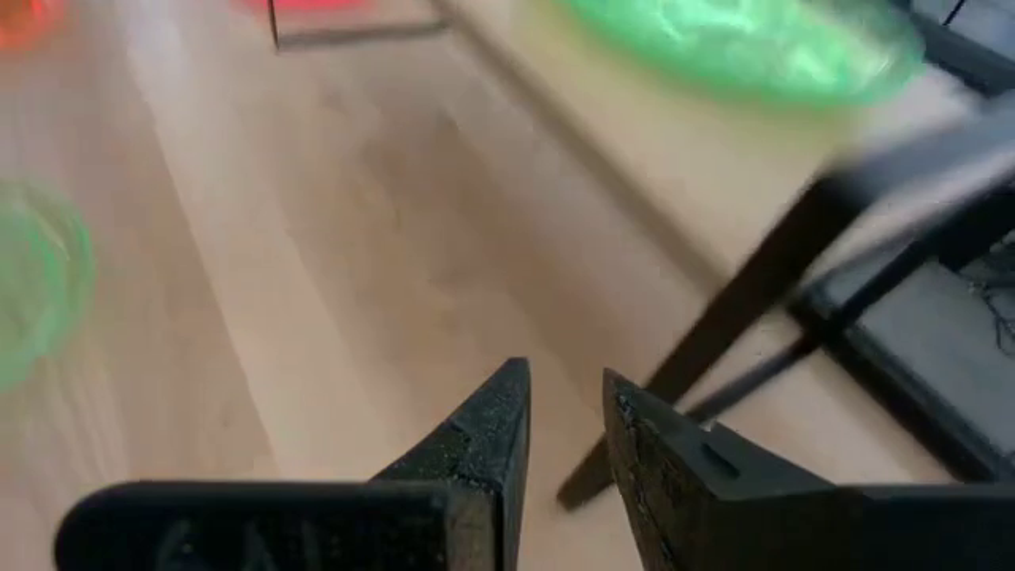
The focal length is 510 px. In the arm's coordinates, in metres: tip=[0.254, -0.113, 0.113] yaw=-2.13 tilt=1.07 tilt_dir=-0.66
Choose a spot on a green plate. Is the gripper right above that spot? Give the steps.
Green plate: pixel (717, 46)
Where the gripper would land: (477, 537)
Offset right in the image ≈ 0.054 m
Offset up in the image ≈ 0.112 m
Image right, in the arm's axes = (cos(yaw), sin(yaw)) = (cos(-2.13), sin(-2.13)) = (-0.531, -0.848)
Image up, in the arm's axes = (-sin(yaw), cos(yaw)) = (0.848, -0.531)
Move = offset right × image right + offset up × image up = 0.054 × (-0.531, -0.848) + 0.112 × (0.848, -0.531) = (0.066, -0.105) m
Target = tip + move = (0.254, -0.113) + (0.066, -0.105) = (0.320, -0.218) m
Distance to move = √(0.066² + (-0.105)²) = 0.124 m
Lined up (within 0.02 m)? 0.124 ≥ 0.02, so no
